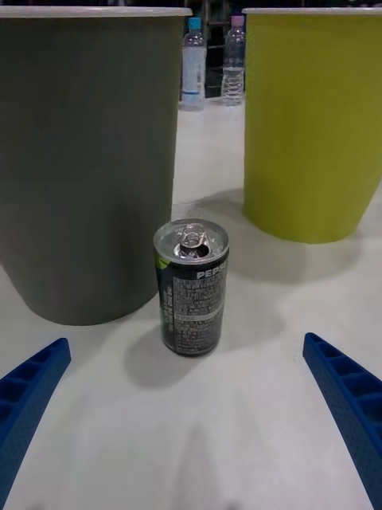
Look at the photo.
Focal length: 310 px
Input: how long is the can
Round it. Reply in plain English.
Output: At full length, the can measures close to 11 cm.
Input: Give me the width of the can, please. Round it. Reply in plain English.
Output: The real-world width of the can is close to 5 cm.
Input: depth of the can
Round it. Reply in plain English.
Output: Measured from the camera, the can is 21 cm away.
